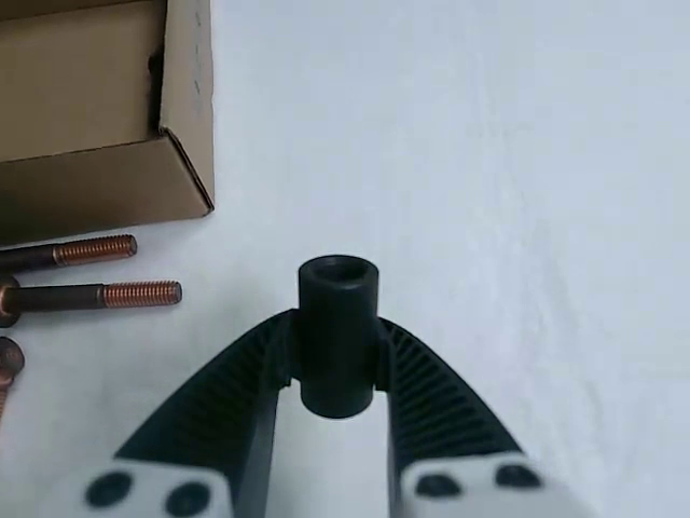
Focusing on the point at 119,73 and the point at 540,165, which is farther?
the point at 119,73

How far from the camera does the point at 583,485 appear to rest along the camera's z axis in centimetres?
15.6

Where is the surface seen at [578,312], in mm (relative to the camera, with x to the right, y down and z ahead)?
(86, 22, 178)

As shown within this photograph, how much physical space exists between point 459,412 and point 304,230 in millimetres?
119

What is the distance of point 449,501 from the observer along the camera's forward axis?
7.2 centimetres

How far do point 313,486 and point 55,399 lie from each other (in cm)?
9.9

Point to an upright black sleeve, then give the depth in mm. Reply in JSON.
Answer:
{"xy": [335, 285], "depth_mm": 110}

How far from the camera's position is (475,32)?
0.784 feet

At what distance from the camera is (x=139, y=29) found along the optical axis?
25.0 centimetres

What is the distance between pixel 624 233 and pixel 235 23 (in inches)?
8.17

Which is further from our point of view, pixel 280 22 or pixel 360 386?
pixel 280 22

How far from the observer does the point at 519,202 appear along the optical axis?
19.9 centimetres

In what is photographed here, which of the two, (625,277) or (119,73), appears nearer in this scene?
(625,277)

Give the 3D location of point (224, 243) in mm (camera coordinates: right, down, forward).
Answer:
(-48, -4, 200)

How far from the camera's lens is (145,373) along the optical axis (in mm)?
180

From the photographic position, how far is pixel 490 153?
20.9 cm

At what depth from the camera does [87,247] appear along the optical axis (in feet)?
0.636

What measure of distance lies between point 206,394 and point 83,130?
0.590ft

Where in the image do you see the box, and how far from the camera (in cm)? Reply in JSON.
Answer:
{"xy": [97, 107], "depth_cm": 23.1}
